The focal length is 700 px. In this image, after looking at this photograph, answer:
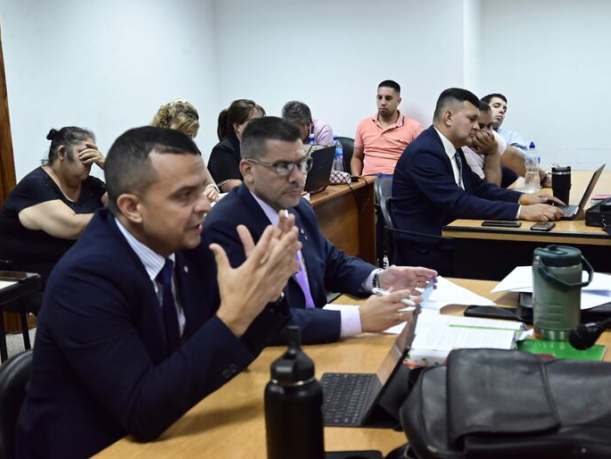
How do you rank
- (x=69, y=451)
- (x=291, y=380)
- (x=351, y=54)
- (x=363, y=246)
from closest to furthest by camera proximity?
1. (x=291, y=380)
2. (x=69, y=451)
3. (x=363, y=246)
4. (x=351, y=54)

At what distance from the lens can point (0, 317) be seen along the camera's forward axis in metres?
2.89

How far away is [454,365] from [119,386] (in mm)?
601

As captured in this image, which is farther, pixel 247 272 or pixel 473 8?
pixel 473 8

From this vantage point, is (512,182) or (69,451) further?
(512,182)

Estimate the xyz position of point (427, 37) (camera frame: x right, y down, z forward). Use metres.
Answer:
(1.11, -1.73, 6.34)

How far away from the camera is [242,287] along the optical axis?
4.38ft

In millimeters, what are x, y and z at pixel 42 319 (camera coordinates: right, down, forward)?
(-509, 173, 1355)

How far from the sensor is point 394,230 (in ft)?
12.0

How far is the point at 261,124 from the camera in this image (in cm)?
230

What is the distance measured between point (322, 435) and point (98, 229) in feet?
2.23

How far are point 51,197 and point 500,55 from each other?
4.83m

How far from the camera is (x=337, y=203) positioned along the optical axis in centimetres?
507

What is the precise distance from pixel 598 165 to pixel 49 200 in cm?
515

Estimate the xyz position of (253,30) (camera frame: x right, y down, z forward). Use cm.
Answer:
(-51, -197, 697)

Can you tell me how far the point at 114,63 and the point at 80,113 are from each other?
23.4 inches

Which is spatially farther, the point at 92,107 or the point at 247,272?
the point at 92,107

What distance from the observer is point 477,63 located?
6737 millimetres

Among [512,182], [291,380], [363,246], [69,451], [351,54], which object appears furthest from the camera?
[351,54]

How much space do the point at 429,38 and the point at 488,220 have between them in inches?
136

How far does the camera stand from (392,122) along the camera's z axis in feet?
21.0

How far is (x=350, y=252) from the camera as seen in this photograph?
5445 mm

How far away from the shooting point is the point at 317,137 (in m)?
6.53
